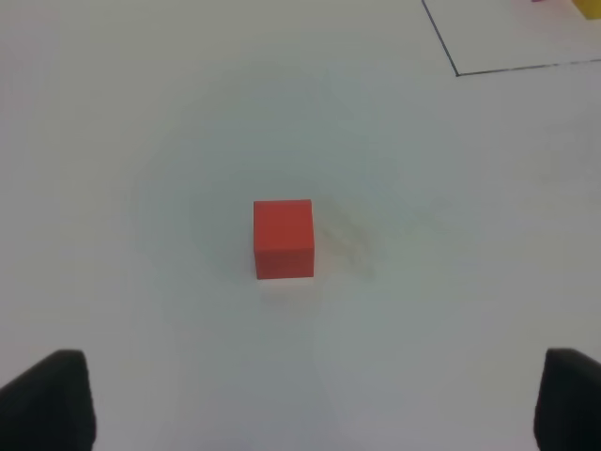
What's the distance from my viewpoint to the surface at (547, 271)? (Unit: mm) Reply in plain English.
=> The camera is 401 mm from the surface at (547, 271).
What distance is the surface at (223, 207) from the camera at? (Unit: mm) Reply in plain English.
=> It's roughly 425 mm from the lens.
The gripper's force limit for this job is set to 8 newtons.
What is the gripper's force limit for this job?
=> 8 newtons
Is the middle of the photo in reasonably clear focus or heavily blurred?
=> The middle of the photo is in reasonably clear focus.
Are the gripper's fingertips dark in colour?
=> Yes, they are dark
what is distance between the surface at (270, 278) and the surface at (98, 356)
(Unit: mm) Reply in plain English.
=> ~118 mm
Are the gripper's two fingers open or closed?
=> Open
Distance from camera: which is greater, the surface at (130, 217) or the spot located at (283, 240)? Reply in plain English.
=> The surface at (130, 217) is further.
